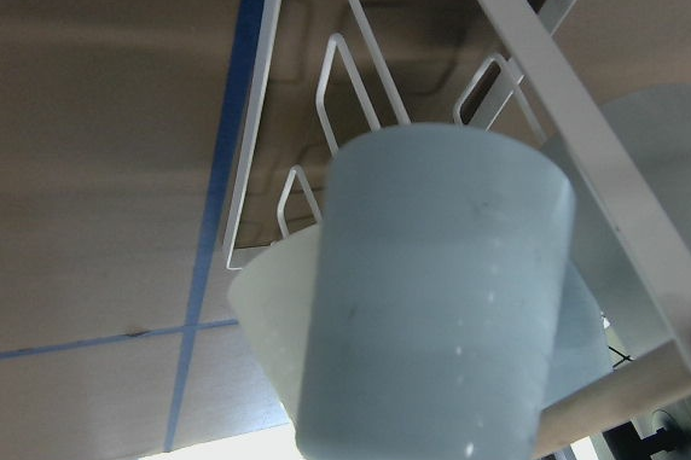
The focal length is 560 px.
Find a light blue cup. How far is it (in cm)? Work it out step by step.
Position in the image: (447, 228)
Edge pixels: (316, 294), (555, 330)
Size in the image = √((555 - 316)² + (330 - 294)²) = 242 px
True size ≈ 6.5 cm
Distance = focal length · true size / size in the image = 560 · 6.5 / 242 = 15.0 cm
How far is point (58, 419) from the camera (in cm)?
51.3
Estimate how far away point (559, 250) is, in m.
0.152
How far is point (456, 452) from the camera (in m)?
0.134
